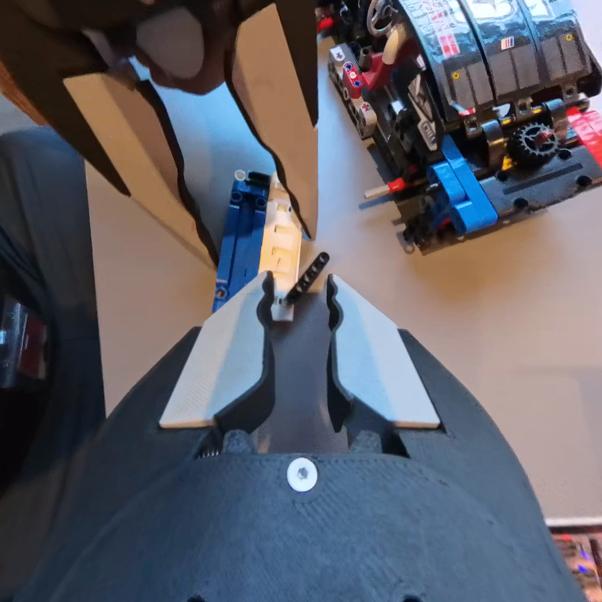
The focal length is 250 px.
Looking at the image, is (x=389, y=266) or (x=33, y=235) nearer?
(x=389, y=266)

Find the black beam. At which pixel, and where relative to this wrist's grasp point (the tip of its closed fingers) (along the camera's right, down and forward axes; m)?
(309,277), offset (0.006, -0.001, 0.004)

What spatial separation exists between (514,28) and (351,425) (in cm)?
18.9

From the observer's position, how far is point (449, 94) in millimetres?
117

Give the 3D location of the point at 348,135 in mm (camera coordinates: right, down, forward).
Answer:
(36, -124, 189)

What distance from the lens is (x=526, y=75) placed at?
0.118 metres

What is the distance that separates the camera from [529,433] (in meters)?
0.140

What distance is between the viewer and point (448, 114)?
11.8 centimetres

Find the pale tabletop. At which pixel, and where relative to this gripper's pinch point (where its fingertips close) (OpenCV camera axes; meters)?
(456, 325), offset (0.096, 0.029, 0.002)

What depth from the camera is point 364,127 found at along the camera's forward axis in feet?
0.579

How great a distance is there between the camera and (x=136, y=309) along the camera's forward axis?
16.8 centimetres

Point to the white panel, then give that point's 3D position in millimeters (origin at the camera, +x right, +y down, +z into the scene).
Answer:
(282, 260), at (-12, -26, 161)

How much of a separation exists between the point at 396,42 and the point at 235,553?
0.207m

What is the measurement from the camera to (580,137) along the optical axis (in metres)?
0.126

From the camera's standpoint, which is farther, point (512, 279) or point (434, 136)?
point (512, 279)

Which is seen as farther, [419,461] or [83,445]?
[83,445]

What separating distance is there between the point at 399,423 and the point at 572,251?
18.8 cm

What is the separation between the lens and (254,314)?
3.97 inches

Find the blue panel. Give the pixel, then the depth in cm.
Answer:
(239, 234), 16.9 cm

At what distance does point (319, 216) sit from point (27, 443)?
325mm

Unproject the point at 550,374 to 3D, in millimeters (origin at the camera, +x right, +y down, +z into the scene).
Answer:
(144, 42, 146)
